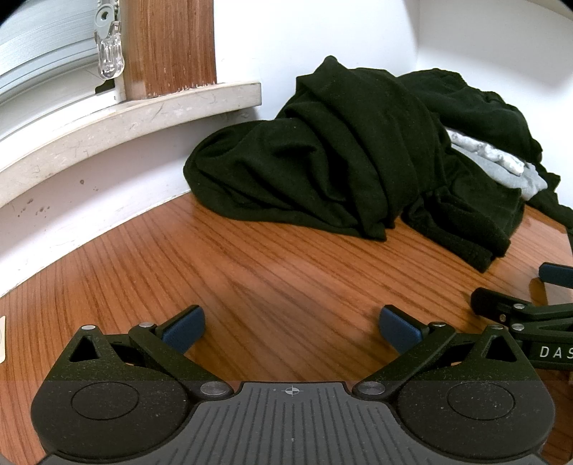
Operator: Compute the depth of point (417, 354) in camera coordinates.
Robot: approximately 7.2 cm
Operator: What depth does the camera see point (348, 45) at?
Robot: approximately 33.0 cm
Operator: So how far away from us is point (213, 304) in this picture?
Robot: approximately 16.0 cm
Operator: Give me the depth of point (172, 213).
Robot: approximately 24.3 cm
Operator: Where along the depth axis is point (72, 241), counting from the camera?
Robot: approximately 19.0 cm
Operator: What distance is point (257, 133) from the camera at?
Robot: approximately 22.5 cm
